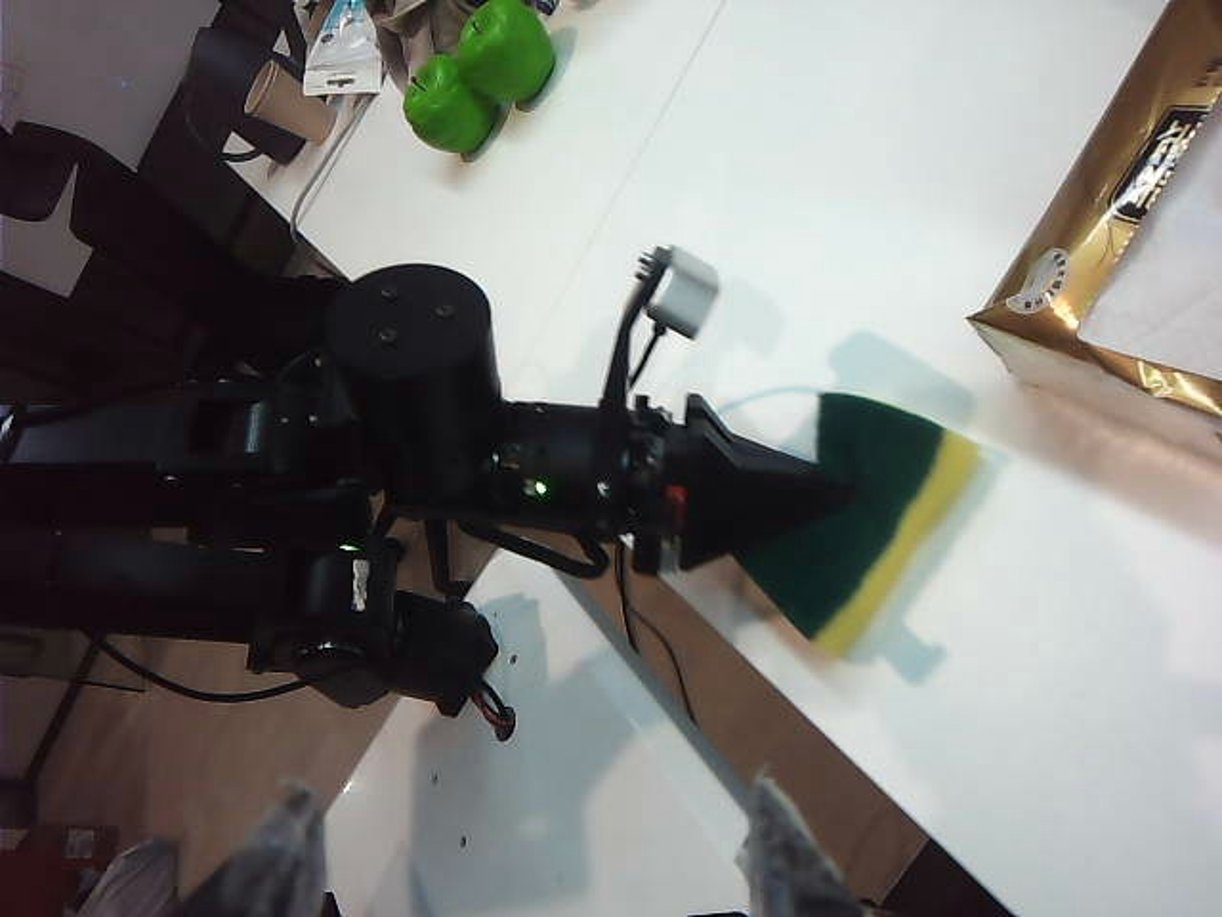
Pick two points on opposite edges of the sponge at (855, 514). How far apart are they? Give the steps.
Real size: about 10.7 cm
Endpoints: (794, 628), (910, 413)
Size in pixels = sqrt((910 - 794)^2 + (628 - 413)^2) = 244 px
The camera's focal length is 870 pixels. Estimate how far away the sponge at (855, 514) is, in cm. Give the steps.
Distance from the camera = focal length * real size / size in pixels = 870 * 10.7 / 244 = 38.2 cm
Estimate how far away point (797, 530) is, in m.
0.385
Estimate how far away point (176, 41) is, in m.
2.946
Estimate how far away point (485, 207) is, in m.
0.776
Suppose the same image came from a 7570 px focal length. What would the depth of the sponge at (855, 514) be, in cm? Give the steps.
Distance from the camera = focal length * real size / size in pixels = 7570 * 10.7 / 244 = 332.0 cm
